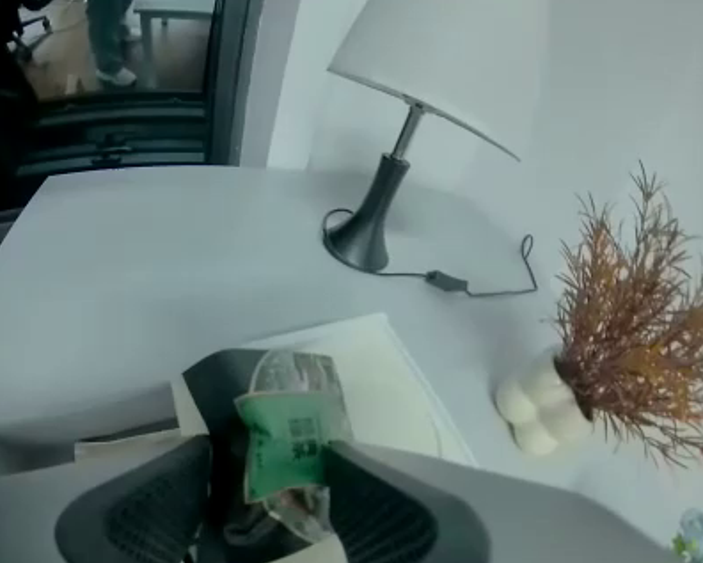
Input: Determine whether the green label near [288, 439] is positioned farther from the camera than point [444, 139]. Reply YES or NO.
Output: NO
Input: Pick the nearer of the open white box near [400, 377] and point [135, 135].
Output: open white box near [400, 377]
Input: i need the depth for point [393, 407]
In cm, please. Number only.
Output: 13.8
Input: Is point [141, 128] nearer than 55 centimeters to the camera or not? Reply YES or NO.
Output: NO
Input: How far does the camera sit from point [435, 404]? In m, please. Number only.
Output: 0.150
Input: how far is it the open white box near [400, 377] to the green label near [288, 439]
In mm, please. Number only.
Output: 83
